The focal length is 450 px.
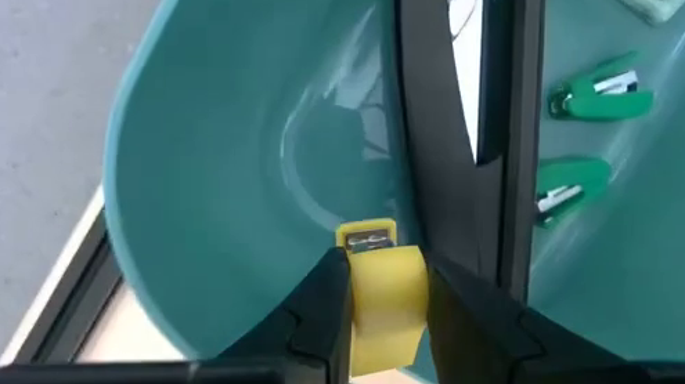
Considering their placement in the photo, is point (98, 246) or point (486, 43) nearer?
point (486, 43)

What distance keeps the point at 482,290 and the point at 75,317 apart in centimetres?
18.5

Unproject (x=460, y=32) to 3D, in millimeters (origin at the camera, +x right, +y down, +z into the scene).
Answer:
(46, -62, 173)

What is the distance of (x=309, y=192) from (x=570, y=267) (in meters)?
0.125

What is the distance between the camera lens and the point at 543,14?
0.169m

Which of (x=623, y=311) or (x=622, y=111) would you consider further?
(x=622, y=111)

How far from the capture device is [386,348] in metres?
0.102

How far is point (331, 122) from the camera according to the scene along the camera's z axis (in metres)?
0.198

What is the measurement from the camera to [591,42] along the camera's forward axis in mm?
201

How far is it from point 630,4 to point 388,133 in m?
0.125

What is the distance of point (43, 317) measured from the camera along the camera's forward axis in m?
0.190

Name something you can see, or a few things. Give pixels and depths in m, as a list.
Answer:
- black stapler (465, 72): 0.175 m

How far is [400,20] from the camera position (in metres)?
0.170

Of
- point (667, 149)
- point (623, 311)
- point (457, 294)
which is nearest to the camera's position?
point (457, 294)

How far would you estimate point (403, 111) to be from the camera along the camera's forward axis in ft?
0.581

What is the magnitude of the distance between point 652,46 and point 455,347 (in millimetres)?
196

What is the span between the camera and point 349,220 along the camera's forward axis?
0.665ft

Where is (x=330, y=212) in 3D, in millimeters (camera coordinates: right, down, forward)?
(-6, 9, 202)
